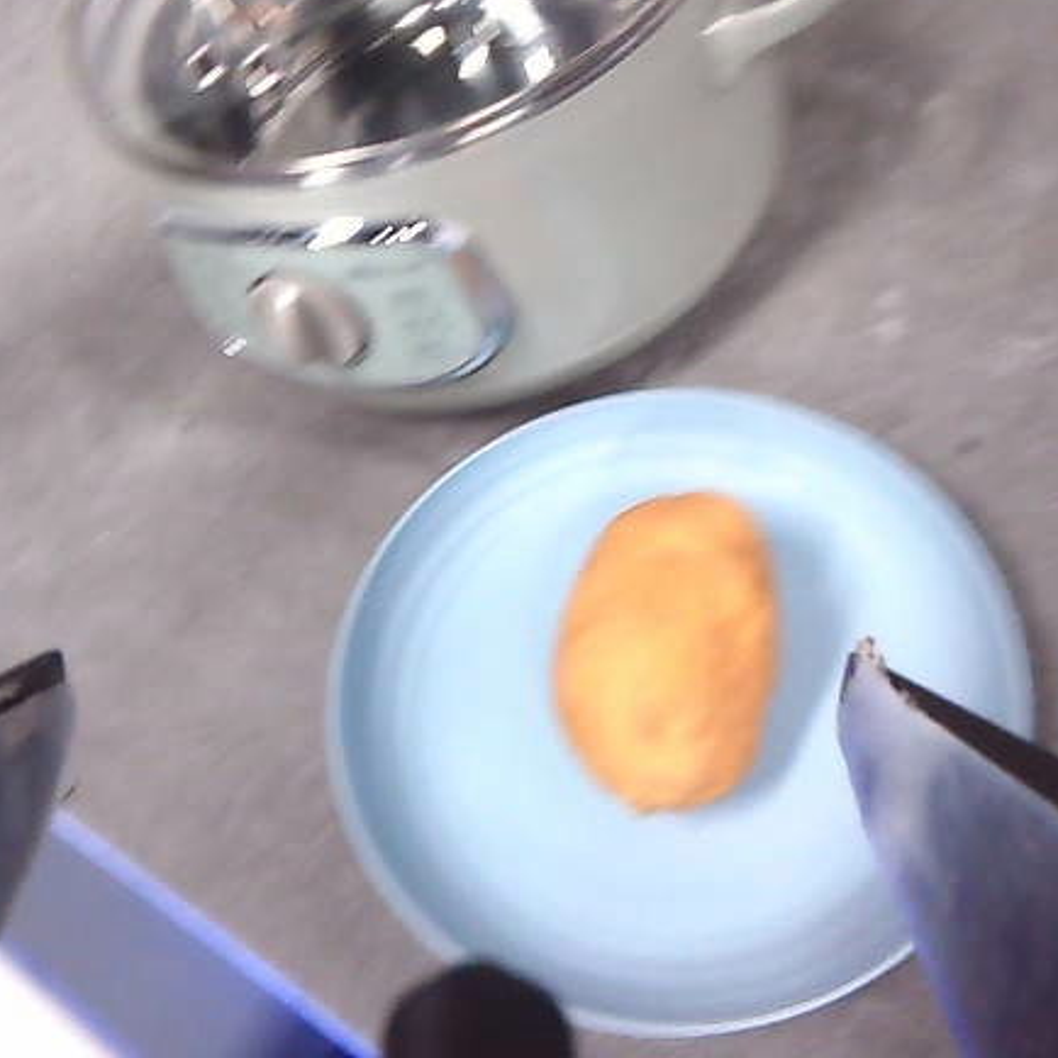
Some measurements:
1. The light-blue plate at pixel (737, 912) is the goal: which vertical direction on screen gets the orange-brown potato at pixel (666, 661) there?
Down.
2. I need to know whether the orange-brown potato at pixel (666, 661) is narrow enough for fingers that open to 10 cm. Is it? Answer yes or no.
Yes.
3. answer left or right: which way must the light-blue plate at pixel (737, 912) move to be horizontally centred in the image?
Left.
